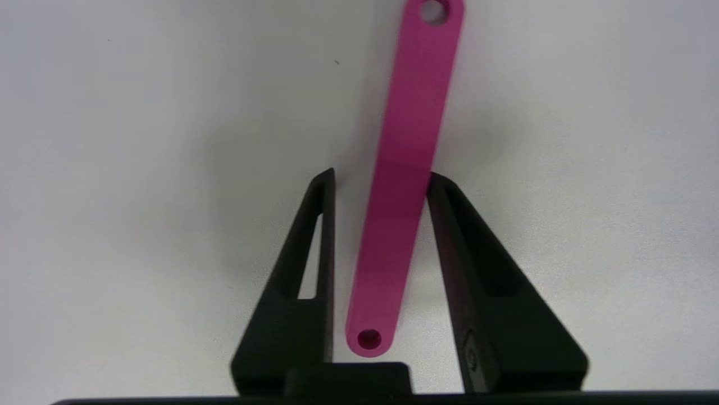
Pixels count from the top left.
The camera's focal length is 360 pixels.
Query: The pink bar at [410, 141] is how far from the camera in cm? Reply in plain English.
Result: 11.2 centimetres or so.
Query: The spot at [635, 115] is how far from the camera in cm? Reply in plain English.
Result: 12.0 centimetres or so.
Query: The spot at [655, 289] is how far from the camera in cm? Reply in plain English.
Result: 13.7 centimetres or so.
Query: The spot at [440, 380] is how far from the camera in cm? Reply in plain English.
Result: 14.7 centimetres or so.
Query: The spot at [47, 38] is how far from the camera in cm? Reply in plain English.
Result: 11.4 centimetres or so.
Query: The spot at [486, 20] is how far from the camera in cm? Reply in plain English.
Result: 11.3 centimetres or so.
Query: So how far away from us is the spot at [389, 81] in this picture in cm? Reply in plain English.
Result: The spot at [389, 81] sits about 11.7 centimetres away.
